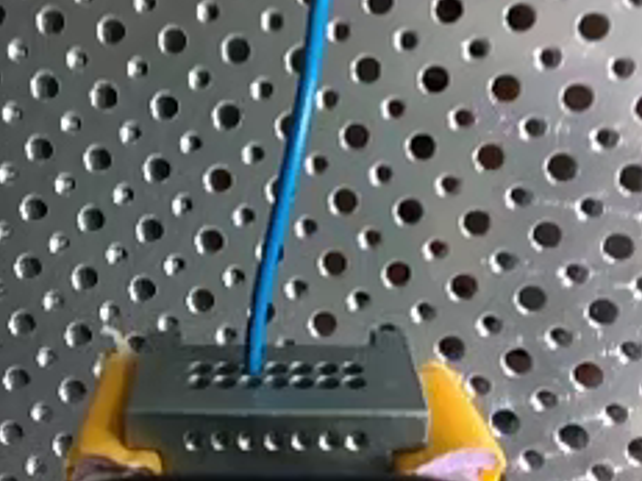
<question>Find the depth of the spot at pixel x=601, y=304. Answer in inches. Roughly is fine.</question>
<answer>The spot at pixel x=601, y=304 sits about 10in away.</answer>
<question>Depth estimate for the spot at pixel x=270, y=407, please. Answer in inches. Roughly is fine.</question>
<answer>Approximately 4in.</answer>
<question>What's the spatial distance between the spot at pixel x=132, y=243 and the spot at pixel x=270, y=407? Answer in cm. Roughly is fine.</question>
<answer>They're about 17cm apart.</answer>
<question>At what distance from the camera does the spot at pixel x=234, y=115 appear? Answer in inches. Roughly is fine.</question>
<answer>Approximately 10in.</answer>
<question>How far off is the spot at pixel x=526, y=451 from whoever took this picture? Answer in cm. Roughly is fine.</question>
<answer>About 27cm.</answer>
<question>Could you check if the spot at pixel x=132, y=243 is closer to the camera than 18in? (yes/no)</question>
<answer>yes</answer>
